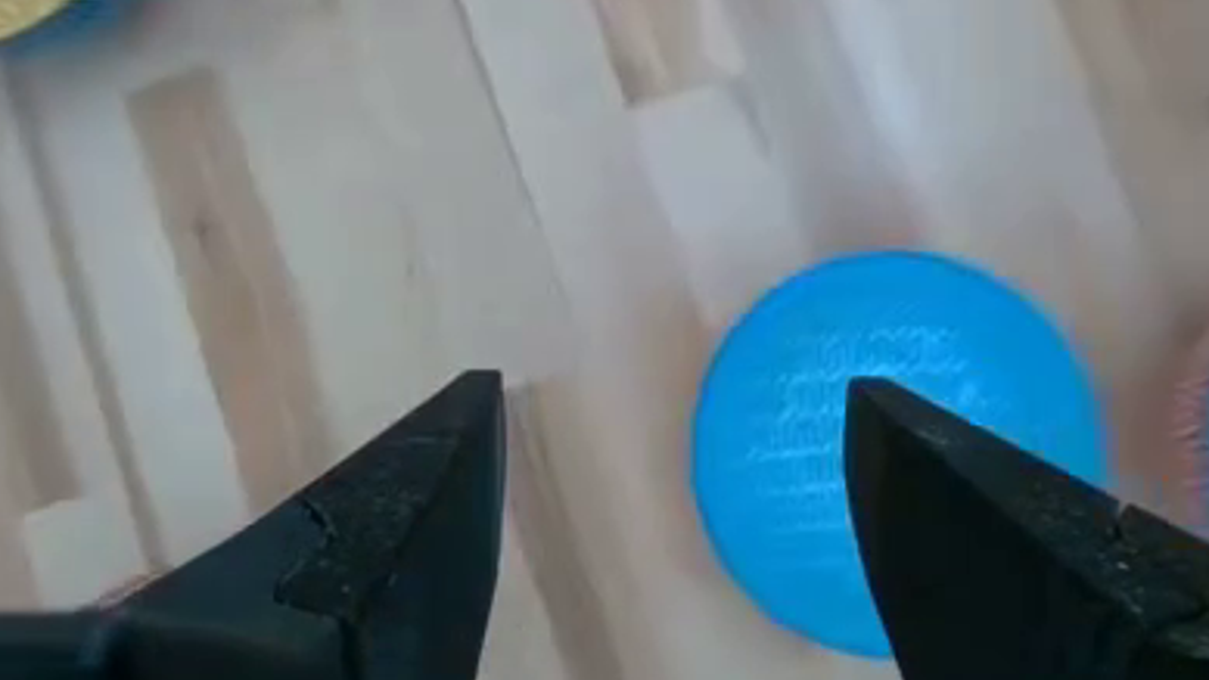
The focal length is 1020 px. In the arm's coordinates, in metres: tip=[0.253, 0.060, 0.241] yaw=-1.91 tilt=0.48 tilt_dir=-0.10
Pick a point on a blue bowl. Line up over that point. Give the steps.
Blue bowl: pixel (784, 439)
Spot straight below the gripper: (706, 378)
Gap right in the image ≈ 0.023 m
Gap up in the image ≈ -0.016 m
Image right, in the arm's axes = (cos(yaw), sin(yaw)) = (cos(-1.91), sin(-1.91)) = (-0.333, -0.943)
Image up, in the arm's axes = (-sin(yaw), cos(yaw)) = (0.943, -0.333)
Move = gap right · image right + gap up · image up = 0.023 · (-0.333, -0.943) + (-0.016) · (0.943, -0.333) = (-0.023, -0.016) m
Target = tip + move = (0.253, 0.060) + (-0.023, -0.016) = (0.230, 0.044) m
Distance to move = √((-0.023)² + (-0.016)²) = 0.028 m
Lined up to begin with (within 0.02 m)? 0.028 ≥ 0.02, so no
